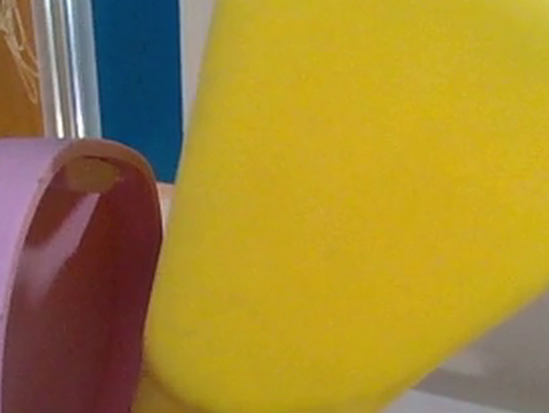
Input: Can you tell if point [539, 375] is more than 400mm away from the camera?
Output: Yes.
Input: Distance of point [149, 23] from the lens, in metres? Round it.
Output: 0.76m.
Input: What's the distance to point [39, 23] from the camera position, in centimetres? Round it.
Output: 77cm.
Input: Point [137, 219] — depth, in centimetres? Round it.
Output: 10cm.
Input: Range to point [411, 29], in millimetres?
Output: 43mm.
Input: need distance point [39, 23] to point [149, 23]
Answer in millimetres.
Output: 108mm.
